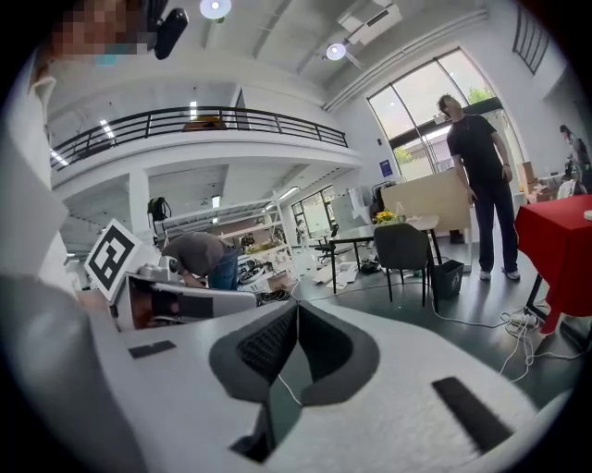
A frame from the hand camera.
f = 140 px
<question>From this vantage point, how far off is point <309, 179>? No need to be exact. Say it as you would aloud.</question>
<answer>five hundred twenty-seven centimetres</answer>
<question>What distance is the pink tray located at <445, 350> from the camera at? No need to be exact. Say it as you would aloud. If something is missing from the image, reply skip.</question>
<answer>skip</answer>
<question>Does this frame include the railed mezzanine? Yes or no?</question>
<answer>yes</answer>
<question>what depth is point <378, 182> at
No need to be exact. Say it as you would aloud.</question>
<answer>three hundred seventy-six centimetres</answer>
